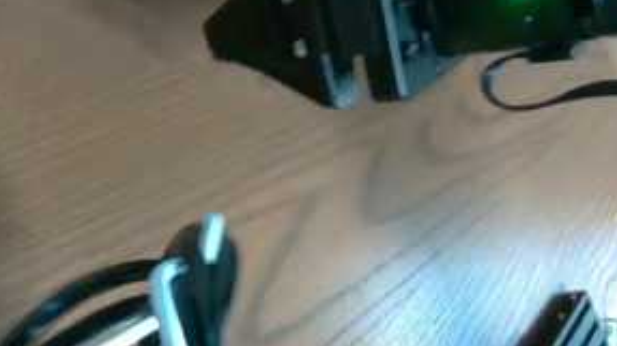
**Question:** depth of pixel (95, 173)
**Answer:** Close to 31.6 cm.

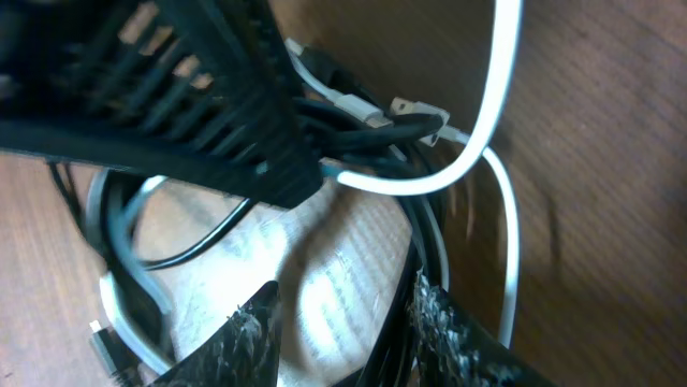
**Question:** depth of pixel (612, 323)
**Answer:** Close to 11.4 cm.

